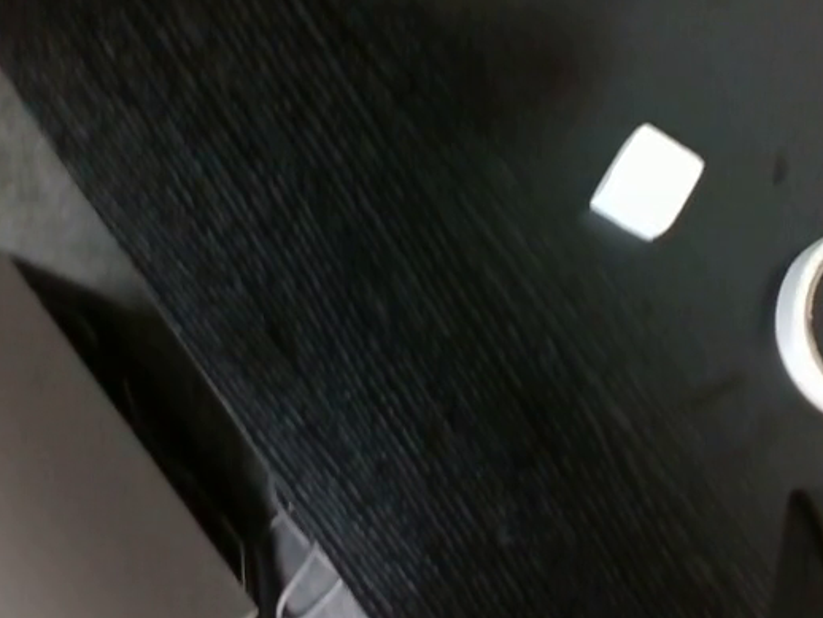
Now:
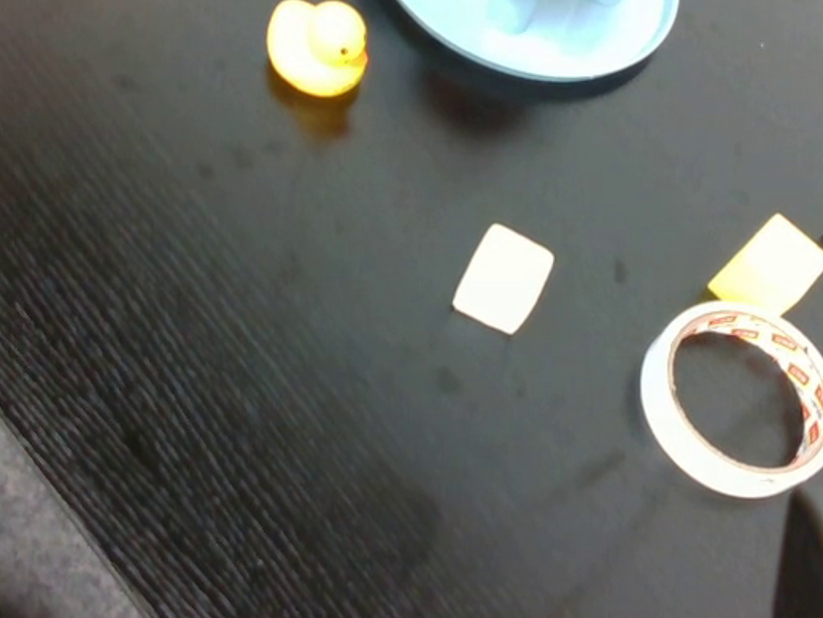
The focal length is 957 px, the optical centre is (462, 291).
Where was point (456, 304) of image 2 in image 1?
[595, 207]
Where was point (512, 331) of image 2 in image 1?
[651, 238]
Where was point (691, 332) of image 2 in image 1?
out of view
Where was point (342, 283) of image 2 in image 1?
[480, 175]
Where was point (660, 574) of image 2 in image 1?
[761, 495]
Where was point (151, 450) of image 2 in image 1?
[290, 342]
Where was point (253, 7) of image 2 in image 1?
out of view
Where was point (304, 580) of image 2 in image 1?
[422, 474]
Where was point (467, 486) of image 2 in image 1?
[583, 397]
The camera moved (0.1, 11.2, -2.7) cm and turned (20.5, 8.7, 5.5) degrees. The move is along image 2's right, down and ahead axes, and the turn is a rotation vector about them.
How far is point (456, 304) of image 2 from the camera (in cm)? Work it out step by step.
Same point in image 1: (595, 207)
Lens distortion: small
With the camera's turn undone = (595, 207) rotated by (-20.5, -8.7, -5.5) degrees = (457, 550)
Shift in y = 550 − 304 = 246 px
Pixels from centre = 550 − 291 = 259 px
Depth = (focal length × move down − pixels from centre × move ahead) ÷ shift = (957 × 11.2 − 259 × (-2.7)) ÷ 246 = (10718.4 − (-699.3)) ÷ 246 = 11417.7 ÷ 246 = 46.4 cm
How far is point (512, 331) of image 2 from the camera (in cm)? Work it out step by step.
Same point in image 1: (651, 238)
Lens distortion: small
With the camera's turn undone = (651, 238) rotated by (-20.5, -8.7, -5.5) degrees = (518, 576)
Shift in y = 576 − 331 = 245 px
Pixels from centre = 576 − 291 = 285 px
Depth = (focal length × move down − pixels from centre × move ahead) ÷ shift = (957 × 11.2 − 285 × (-2.7)) ÷ 245 = (10718.4 − (-769.5)) ÷ 245 = 11487.9 ÷ 245 = 46.9 cm
